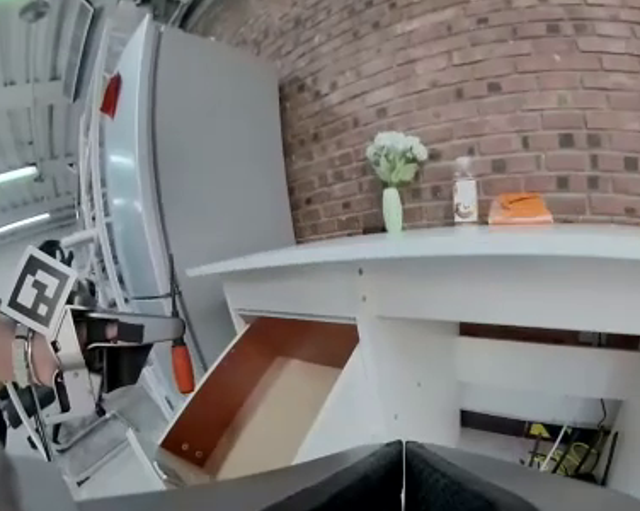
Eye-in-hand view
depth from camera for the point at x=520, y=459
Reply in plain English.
The depth is 47.0 centimeters.
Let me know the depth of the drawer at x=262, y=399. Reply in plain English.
The camera is 45.9 centimeters from the drawer at x=262, y=399.
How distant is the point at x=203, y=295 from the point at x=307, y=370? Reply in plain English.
Around 45.7 centimeters.
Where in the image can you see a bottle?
x=467, y=193
